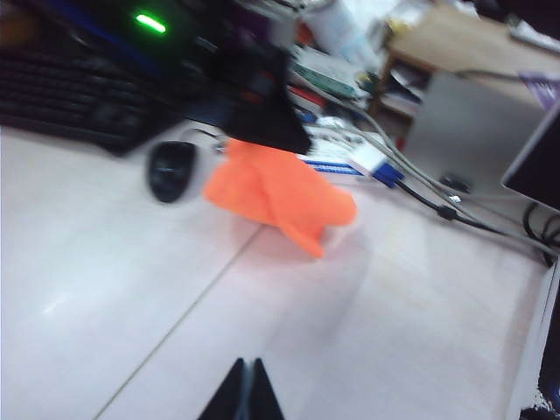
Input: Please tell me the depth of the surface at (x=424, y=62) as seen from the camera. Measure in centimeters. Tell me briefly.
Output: Along the camera's viewing axis, the surface at (x=424, y=62) is 54.8 centimeters out.
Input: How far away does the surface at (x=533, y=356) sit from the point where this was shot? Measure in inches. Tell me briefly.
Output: The camera is separated from the surface at (x=533, y=356) by 15.8 inches.
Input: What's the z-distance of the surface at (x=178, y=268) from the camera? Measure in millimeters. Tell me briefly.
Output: Seen from the camera, the surface at (x=178, y=268) lies at a depth of 466 millimeters.
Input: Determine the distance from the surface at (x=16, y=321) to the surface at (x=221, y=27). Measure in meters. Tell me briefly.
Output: Measured in 3D, the distance from the surface at (x=16, y=321) to the surface at (x=221, y=27) is 0.365 meters.
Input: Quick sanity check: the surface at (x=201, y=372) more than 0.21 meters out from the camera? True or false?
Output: True.
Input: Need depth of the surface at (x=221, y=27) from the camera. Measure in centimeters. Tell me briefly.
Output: The camera sees the surface at (x=221, y=27) at a depth of 25.7 centimeters.
